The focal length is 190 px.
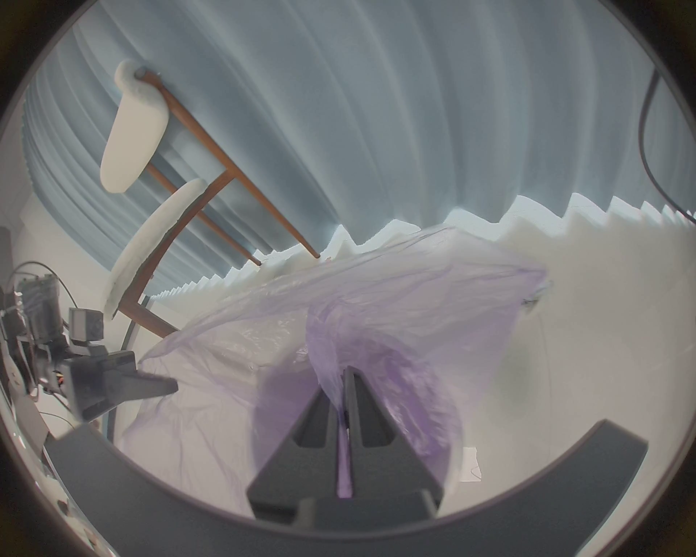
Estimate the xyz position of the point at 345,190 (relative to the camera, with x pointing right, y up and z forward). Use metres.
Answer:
(-0.002, 0.219, 0.434)

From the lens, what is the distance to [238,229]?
2.122 ft

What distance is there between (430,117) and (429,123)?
0.016 meters

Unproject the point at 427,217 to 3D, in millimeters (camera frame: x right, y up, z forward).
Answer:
(193, 149, 413)

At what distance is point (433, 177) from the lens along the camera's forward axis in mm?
338

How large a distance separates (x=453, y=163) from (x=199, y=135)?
0.592 metres

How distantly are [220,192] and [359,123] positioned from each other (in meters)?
0.480

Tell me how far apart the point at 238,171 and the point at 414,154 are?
395 mm

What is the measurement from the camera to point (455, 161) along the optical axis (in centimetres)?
35.2

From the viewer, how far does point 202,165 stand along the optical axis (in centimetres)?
41.8

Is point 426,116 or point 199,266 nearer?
point 426,116

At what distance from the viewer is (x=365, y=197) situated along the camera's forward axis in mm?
469

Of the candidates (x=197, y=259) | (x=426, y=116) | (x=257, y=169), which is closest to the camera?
(x=426, y=116)

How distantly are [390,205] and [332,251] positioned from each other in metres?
0.249

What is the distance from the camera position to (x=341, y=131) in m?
0.338

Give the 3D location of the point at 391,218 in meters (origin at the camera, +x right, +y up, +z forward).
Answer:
(0.139, 0.187, 0.553)

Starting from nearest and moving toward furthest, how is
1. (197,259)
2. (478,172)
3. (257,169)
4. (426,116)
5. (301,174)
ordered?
(426,116), (478,172), (257,169), (301,174), (197,259)

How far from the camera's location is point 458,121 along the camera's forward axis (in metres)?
0.265

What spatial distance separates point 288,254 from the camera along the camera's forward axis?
2.454 feet

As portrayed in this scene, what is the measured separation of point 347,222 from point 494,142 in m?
0.388

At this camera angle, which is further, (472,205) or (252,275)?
(252,275)

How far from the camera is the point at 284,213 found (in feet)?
1.627
